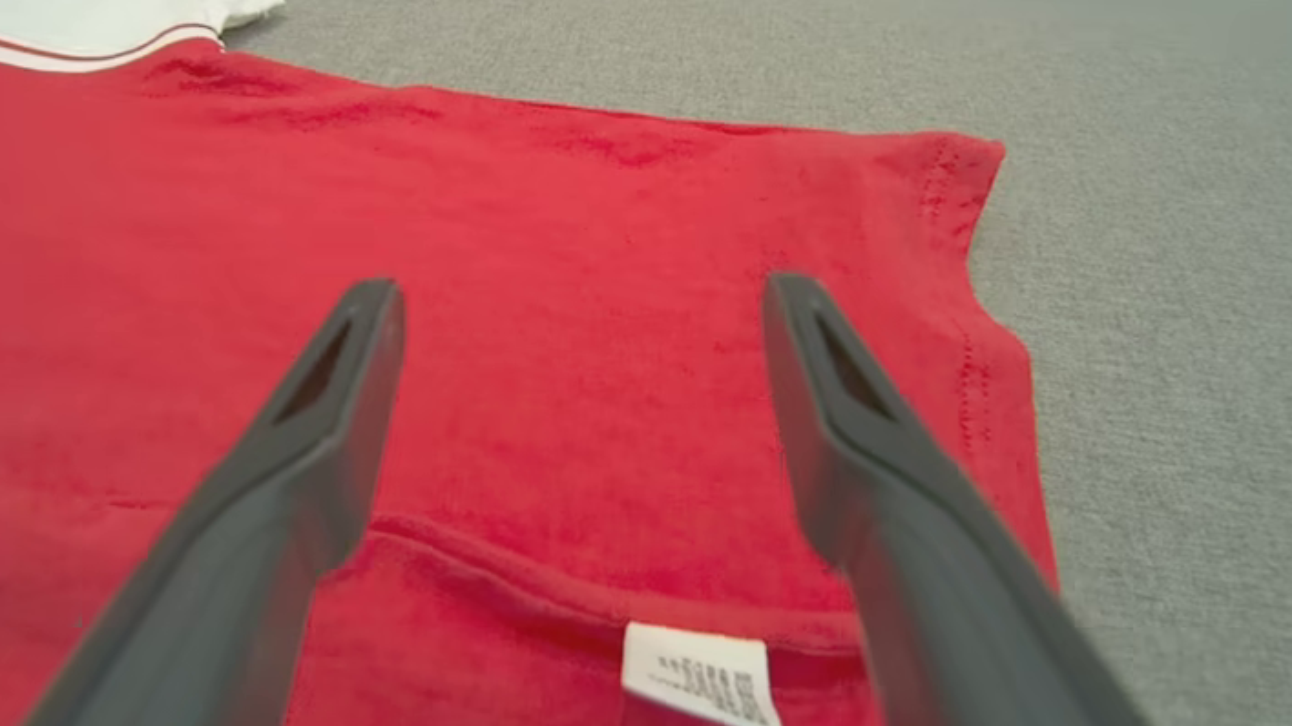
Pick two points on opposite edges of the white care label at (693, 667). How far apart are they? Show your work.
True size ≈ 2.6 cm
Edges: (625, 644), (770, 693)
Apparent size = sqrt((770 - 625)^2 + (693 - 644)^2) = 153 px
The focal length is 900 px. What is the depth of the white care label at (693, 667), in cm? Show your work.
Distance from the camera = focal length * true size / apparent size = 900 * 2.6 / 153 = 15.3 cm
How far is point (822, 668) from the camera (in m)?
0.17
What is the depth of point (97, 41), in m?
0.36
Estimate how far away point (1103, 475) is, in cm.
22.0
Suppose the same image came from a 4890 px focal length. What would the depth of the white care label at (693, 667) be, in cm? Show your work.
Distance from the camera = focal length * true size / apparent size = 4890 * 2.6 / 153 = 83.1 cm
